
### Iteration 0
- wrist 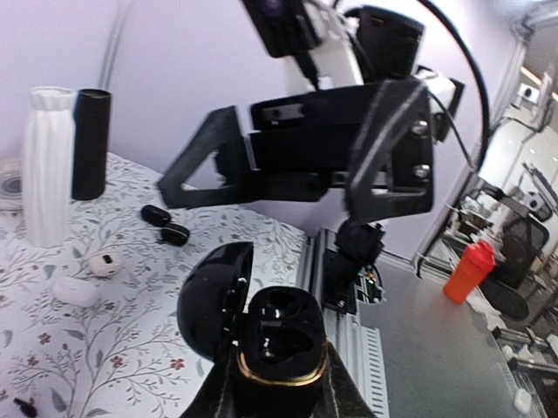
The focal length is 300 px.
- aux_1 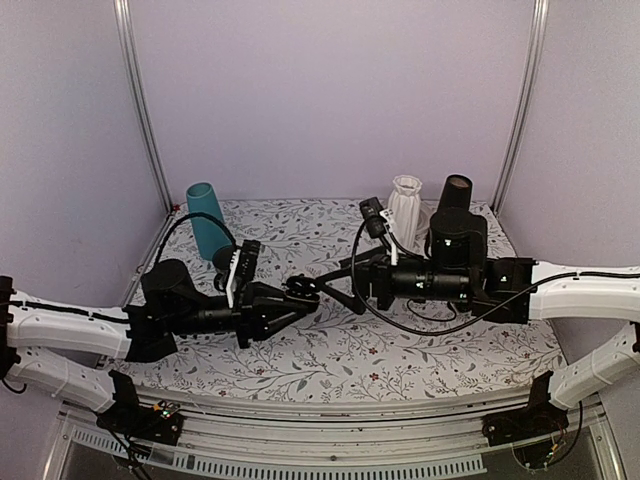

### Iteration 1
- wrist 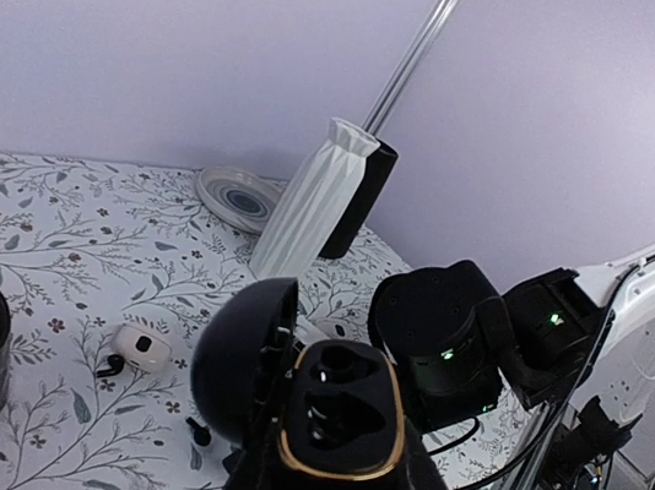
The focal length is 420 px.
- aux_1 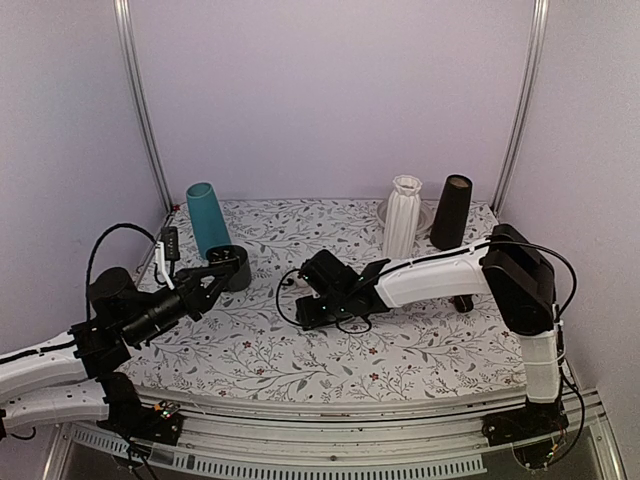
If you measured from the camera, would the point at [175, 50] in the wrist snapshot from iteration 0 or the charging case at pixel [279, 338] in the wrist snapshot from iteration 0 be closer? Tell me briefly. the charging case at pixel [279, 338] in the wrist snapshot from iteration 0
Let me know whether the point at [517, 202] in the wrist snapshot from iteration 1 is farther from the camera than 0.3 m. Yep
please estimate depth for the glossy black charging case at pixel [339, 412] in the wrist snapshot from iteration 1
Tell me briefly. Somewhere near 0.079 m.
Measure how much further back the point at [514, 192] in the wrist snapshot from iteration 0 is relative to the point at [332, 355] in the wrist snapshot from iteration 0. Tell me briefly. Roughly 0.547 m.
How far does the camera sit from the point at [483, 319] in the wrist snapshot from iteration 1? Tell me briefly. Its depth is about 0.217 m.
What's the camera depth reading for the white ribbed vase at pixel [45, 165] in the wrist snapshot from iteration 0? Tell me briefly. Estimated at 0.319 m.
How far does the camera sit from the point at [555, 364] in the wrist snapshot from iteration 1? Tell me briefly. Around 0.235 m.
